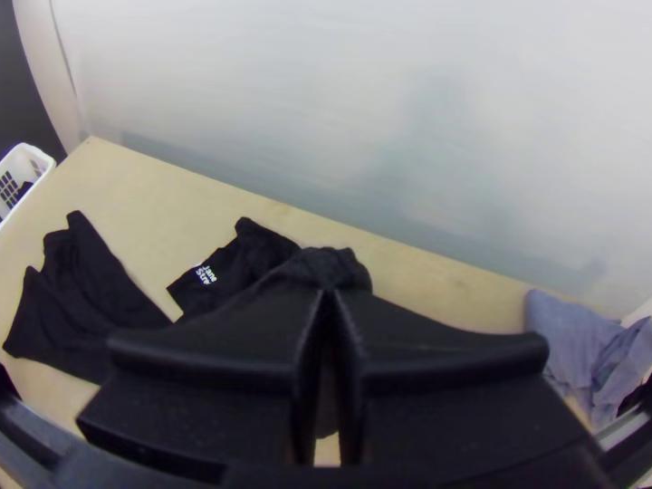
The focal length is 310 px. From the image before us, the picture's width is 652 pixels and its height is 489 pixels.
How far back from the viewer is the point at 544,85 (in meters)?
0.296

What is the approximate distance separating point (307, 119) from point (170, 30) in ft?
1.109

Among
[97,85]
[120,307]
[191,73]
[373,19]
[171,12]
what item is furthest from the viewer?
[97,85]

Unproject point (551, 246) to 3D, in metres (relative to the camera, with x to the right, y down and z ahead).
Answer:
(0.440, 0.018, 0.493)

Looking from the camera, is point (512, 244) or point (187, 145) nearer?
point (512, 244)

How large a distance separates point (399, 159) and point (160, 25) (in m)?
0.538

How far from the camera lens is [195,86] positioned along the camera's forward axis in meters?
0.530

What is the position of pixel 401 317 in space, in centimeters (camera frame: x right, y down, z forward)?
(1.6, 1.6, 6.5)

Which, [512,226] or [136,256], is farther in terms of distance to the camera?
[512,226]

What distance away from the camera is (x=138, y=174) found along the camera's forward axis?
1.733ft

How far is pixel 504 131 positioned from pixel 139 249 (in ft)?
1.926

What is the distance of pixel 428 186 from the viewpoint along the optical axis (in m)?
0.510

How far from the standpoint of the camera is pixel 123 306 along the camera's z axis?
0.367 m

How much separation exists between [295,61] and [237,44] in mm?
113

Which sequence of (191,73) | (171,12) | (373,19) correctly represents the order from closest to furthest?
(373,19)
(171,12)
(191,73)

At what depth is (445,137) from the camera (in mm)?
427

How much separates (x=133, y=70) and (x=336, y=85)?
0.524 metres

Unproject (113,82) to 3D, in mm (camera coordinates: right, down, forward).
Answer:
(-584, -416, 612)

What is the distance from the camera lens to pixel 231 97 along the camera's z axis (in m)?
0.519

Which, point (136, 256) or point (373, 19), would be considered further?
point (136, 256)

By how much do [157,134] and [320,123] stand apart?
487 millimetres

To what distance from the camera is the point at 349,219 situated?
0.655 m

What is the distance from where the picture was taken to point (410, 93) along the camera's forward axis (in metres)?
0.394
